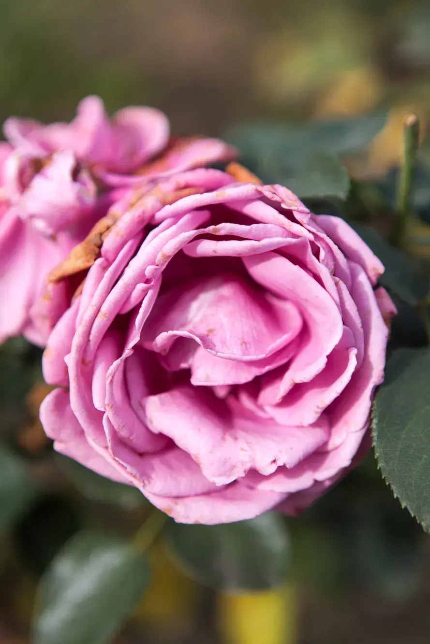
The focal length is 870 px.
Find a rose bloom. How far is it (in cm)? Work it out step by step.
Location: (215, 347)
Opposite edges: (73, 458), (357, 236)
Size in the image = √((357 − 73)² + (458 − 236)²) = 360 px
True size ≈ 7.9 cm
Distance = focal length × true size / size in the image = 870 × 7.9 / 360 = 19.1 cm
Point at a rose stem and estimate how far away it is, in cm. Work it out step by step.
Location: (406, 178)
Opposite edges: (398, 247), (413, 114)
Size in the image = √((413 − 398)² + (247 − 114)²) = 134 px
True size ≈ 3.4 cm
Distance = focal length × true size / size in the image = 870 × 3.4 / 134 = 22.1 cm
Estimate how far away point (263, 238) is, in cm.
18.2
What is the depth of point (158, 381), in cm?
20.5
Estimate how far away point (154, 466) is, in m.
0.194
